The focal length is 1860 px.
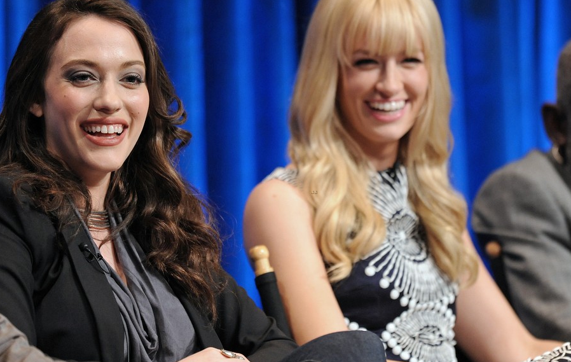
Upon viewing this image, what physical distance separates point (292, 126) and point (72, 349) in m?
1.82

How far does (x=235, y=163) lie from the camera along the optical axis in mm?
6109

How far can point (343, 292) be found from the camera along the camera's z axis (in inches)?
180

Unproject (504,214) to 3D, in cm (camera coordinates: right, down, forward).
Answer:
(68, 11, 579)

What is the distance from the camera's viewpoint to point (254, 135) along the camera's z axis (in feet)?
20.8

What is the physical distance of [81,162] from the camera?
3638 mm

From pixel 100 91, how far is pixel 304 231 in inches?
40.3

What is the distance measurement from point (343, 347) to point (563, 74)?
3274 millimetres

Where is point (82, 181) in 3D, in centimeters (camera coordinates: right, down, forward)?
(-40, 0, 367)

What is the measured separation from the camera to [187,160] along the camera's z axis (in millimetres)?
6002

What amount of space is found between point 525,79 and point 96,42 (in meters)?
3.80

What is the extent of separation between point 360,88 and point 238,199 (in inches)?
54.2

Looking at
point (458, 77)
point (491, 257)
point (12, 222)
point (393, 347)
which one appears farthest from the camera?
point (458, 77)

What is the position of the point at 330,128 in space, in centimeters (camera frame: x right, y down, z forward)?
(12, -14, 486)

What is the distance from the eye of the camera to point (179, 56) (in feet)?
19.4

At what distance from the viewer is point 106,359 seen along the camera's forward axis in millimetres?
3269

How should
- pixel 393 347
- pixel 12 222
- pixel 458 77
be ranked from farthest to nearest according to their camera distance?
pixel 458 77, pixel 393 347, pixel 12 222

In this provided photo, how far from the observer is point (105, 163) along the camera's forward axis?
3615 mm

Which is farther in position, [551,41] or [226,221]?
[551,41]

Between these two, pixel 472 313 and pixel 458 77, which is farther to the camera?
pixel 458 77

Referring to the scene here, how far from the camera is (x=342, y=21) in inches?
190

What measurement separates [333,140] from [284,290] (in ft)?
1.93

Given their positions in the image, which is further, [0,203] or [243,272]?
[243,272]
